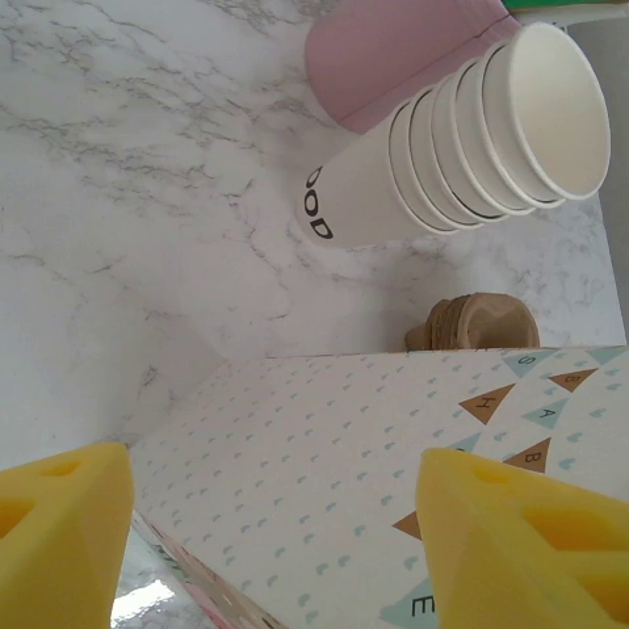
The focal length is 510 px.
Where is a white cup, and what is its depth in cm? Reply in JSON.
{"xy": [545, 112], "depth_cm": 24.2}
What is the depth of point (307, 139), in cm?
40.7
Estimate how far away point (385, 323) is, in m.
0.43
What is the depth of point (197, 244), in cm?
34.5
